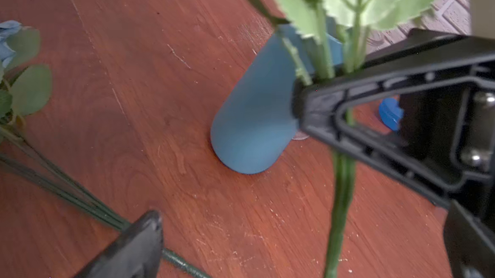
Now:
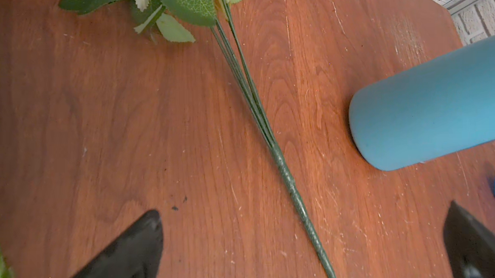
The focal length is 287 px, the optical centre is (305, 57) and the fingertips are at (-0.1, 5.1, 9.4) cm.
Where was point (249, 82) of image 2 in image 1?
[73, 184]
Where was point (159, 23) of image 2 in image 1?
out of view
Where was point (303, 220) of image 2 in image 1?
[185, 269]
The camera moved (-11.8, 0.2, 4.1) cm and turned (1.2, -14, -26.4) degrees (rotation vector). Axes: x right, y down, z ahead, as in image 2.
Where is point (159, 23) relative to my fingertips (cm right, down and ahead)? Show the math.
Match in image 1: out of view, so can't triangulate
Estimated depth ~ 22.1 cm
Right of the camera ~ -11.3 cm
Down from the camera ~ -2.4 cm
From the fingertips = (right, down, depth) - fingertips = (-11.3, -2.4, 22.1) - (-0.1, 5.1, 9.4) = (-11.2, -7.5, 12.7) cm
Between the fingers? no
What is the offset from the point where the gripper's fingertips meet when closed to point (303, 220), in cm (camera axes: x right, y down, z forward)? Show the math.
Match in image 1: (185, 269)
Lens distortion: small
Without the rotation = (185, 269) rotated by (-1.2, 14, 26.4) degrees = (184, 202)
Parallax in x = 184 - 303 = -119 px
Pixels from centre = 184 - 305 = -121 px
Depth = (focal length * move right - pixels from centre * move ahead) / parallax = (287 * (-11.8) - (-121) * 4.1) / (-119) = (-3386.6 - (-496.1)) / (-119) = -2890.5 / (-119) = 24.3 cm
Right of the camera ~ -0.2 cm
Down from the camera ~ 12.9 cm
From the fingertips = (right, down, depth) - fingertips = (-0.2, 12.9, 24.3) - (-0.1, 5.1, 9.4) = (-0.1, 7.8, 14.9) cm
Between the fingers? no
